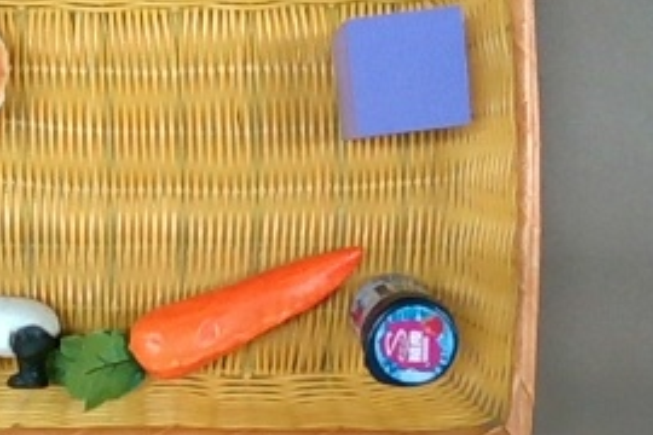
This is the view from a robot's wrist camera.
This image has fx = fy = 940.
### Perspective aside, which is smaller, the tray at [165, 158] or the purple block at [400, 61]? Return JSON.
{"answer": "purple block"}

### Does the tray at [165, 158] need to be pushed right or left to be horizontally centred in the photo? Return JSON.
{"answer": "right"}

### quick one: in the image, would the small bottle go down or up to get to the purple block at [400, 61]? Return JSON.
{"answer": "up"}

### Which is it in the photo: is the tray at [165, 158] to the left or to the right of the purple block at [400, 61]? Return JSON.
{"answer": "left"}

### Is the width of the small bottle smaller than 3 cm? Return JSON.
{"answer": false}

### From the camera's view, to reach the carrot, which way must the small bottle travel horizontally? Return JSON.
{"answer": "left"}

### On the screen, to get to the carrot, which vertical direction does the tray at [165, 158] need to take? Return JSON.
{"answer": "down"}

